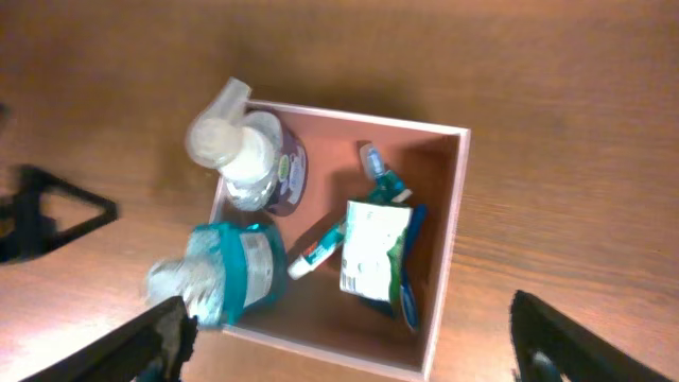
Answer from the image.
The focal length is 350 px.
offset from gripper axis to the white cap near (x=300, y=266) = 4 cm left, 14 cm down
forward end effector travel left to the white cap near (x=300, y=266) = 21 cm
